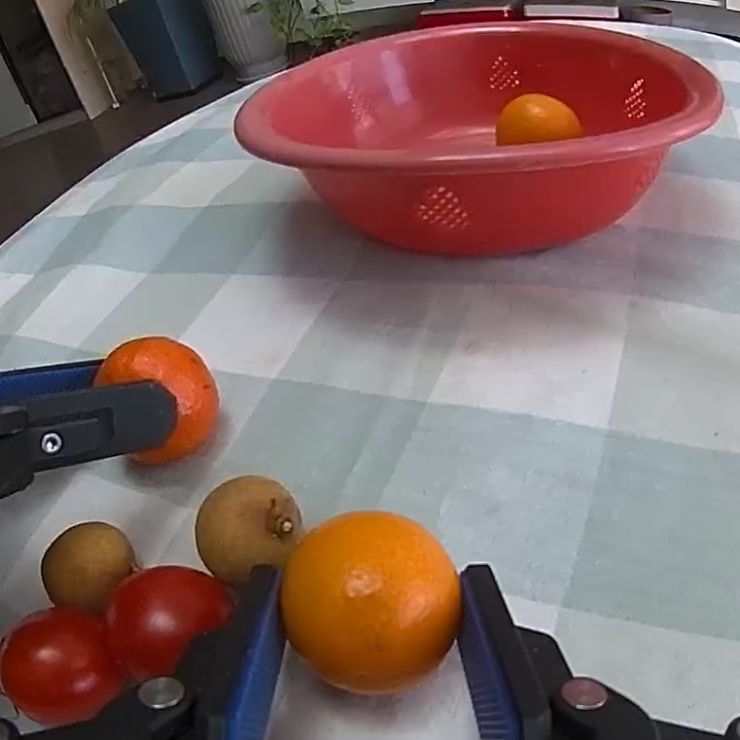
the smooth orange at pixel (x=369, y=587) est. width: 0.034 metres
